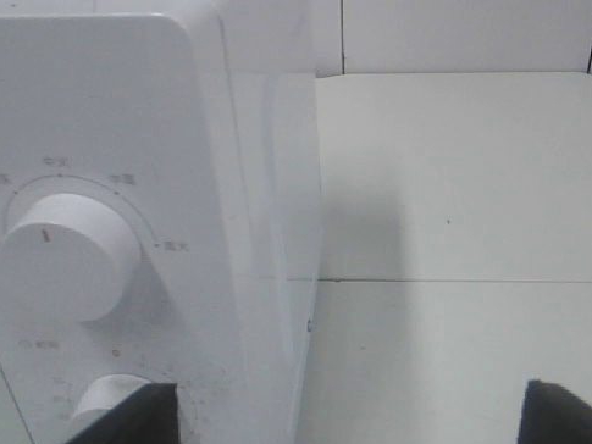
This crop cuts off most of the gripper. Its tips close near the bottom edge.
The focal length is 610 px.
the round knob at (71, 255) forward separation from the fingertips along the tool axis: 2.6 inches
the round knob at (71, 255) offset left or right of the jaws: 3.1 inches to the left
